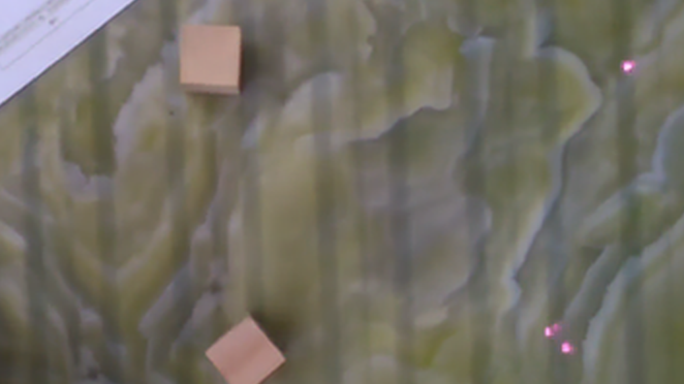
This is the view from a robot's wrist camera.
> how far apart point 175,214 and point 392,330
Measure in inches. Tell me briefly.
About 5 inches, straight-line.
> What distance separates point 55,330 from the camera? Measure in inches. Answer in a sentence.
The depth is 18 inches.
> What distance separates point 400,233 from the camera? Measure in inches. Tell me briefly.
About 19 inches.
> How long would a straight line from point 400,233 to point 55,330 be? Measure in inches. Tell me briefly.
About 8 inches, straight-line.
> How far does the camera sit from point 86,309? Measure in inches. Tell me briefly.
18 inches from the camera.
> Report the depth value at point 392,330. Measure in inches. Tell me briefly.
19 inches, roughly.
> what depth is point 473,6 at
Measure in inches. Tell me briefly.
19 inches or so.
